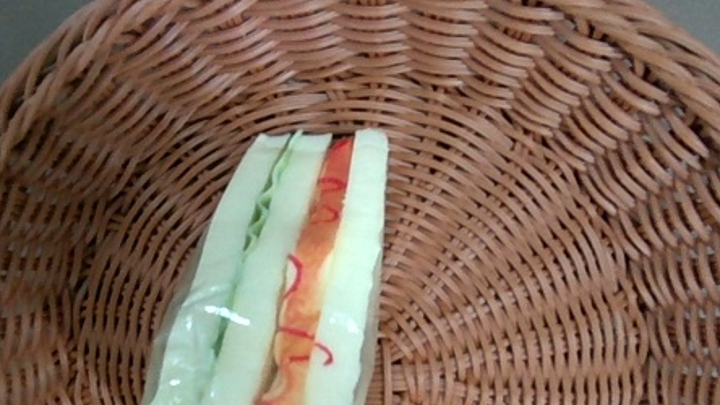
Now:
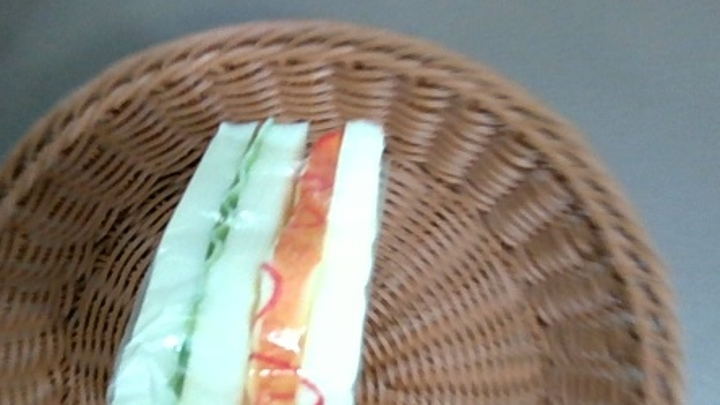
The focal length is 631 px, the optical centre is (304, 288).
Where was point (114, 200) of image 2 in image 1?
[131, 148]
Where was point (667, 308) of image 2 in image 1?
out of view
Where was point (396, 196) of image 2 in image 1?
[474, 150]
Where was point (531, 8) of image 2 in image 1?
out of view
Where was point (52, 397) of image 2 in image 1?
[57, 381]
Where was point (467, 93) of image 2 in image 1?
[585, 13]
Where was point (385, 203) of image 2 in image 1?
[458, 158]
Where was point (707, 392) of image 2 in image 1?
out of view
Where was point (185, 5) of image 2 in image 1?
out of view
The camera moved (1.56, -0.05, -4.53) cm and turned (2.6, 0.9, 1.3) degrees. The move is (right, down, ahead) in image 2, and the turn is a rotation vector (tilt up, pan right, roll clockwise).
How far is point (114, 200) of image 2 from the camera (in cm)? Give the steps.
Same point in image 1: (131, 148)
Lens distortion: small
With the camera's turn undone = (131, 148) rotated by (-2.6, -0.9, -1.3) degrees = (119, 181)
Shift in y = 181 − 200 = -19 px
Pixels from centre = 181 − 288 = -107 px
Depth = (focal length × move down − pixels from centre × move ahead) ÷ shift = (631 × (-0.05) − (-107) × (-4.53)) ÷ (-19) = (-31.55 − 484.71) ÷ (-19) = -516.26 ÷ (-19) = 27.2 cm
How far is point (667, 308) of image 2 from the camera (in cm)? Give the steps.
Same point in image 1: out of view, so can't triangulate
Depth by eye ≈ 22.9 cm
